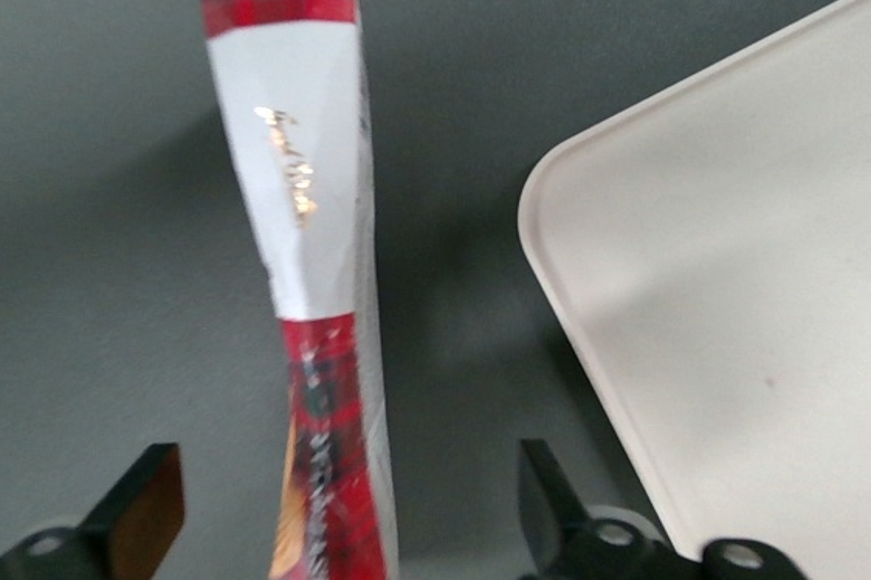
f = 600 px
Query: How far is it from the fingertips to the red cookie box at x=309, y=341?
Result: 0.039m
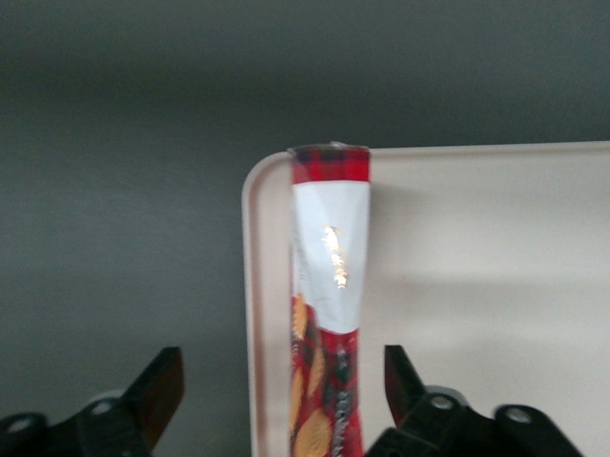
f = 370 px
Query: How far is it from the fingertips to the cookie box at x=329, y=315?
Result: 0.033m
